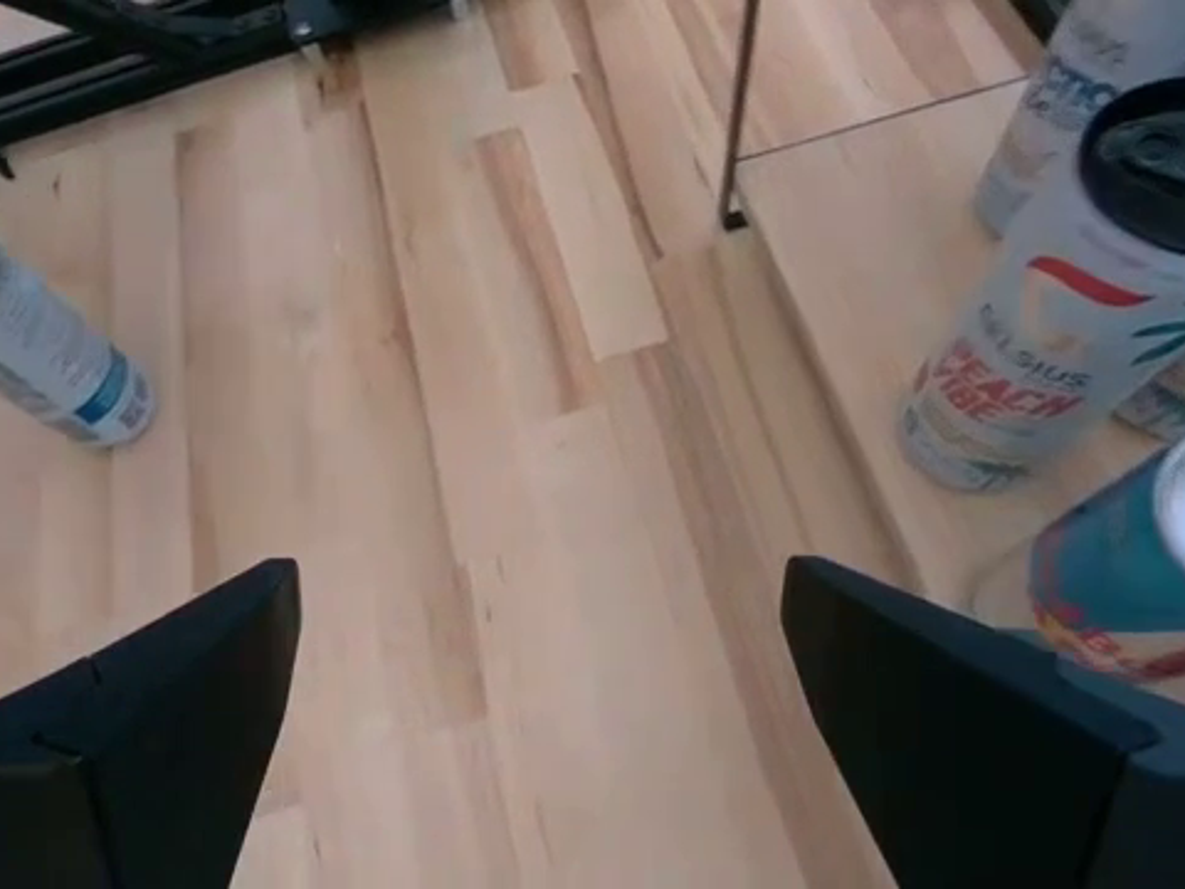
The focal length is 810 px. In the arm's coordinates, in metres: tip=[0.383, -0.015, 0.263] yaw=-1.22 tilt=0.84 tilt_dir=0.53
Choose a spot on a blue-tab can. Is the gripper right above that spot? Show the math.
Blue-tab can: at (1136, 584)
Going straight down, the gripper lands at: (624, 765)
Error right in the image ≈ 0.133 m
Error up in the image ≈ 0.026 m
Image right, in the arm's axes = (cos(yaw), sin(yaw)) = (cos(-1.22), sin(-1.22)) = (0.344, -0.939)
Image up, in the arm's axes = (-sin(yaw), cos(yaw)) = (0.939, 0.344)
Move = error right × image right + error up × image up = 0.133 × (0.344, -0.939) + 0.026 × (0.939, 0.344) = (0.070, -0.116) m
Target = tip + move = (0.383, -0.015) + (0.070, -0.116) = (0.453, -0.131) m
Distance to move = √(0.070² + (-0.116)²) = 0.135 m
Lined up (within 0.02 m)? 0.135 ≥ 0.02, so no
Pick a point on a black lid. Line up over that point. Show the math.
Black lid: at (1176, 146)
Going straight down, the gripper lands at: (624, 765)
Error right in the image ≈ 0.151 m
Error up in the image ≈ 0.122 m
Image right, in the arm's axes = (cos(yaw), sin(yaw)) = (cos(-1.22), sin(-1.22)) = (0.344, -0.939)
Image up, in the arm's axes = (-sin(yaw), cos(yaw)) = (0.939, 0.344)
Move = error right × image right + error up × image up = 0.151 × (0.344, -0.939) + 0.122 × (0.939, 0.344) = (0.167, -0.100) m
Target = tip + move = (0.383, -0.015) + (0.167, -0.100) = (0.550, -0.115) m
Distance to move = √(0.167² + (-0.100)²) = 0.195 m
Lined up to begin with (within 0.02 m)? 0.195 ≥ 0.02, so no
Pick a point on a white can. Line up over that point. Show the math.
White can: at (1126, 40)
Going straight down, the gripper lands at: (624, 765)
Error right in the image ≈ 0.188 m
Error up in the image ≈ 0.209 m
Image right, in the arm's axes = (cos(yaw), sin(yaw)) = (cos(-1.22), sin(-1.22)) = (0.344, -0.939)
Image up, in the arm's axes = (-sin(yaw), cos(yaw)) = (0.939, 0.344)
Move = error right × image right + error up × image up = 0.188 × (0.344, -0.939) + 0.209 × (0.939, 0.344) = (0.261, -0.105) m
Target = tip + move = (0.383, -0.015) + (0.261, -0.105) = (0.644, -0.120) m
Distance to move = √(0.261² + (-0.105)²) = 0.281 m
Lined up to begin with (within 0.02 m)? 0.281 ≥ 0.02, so no
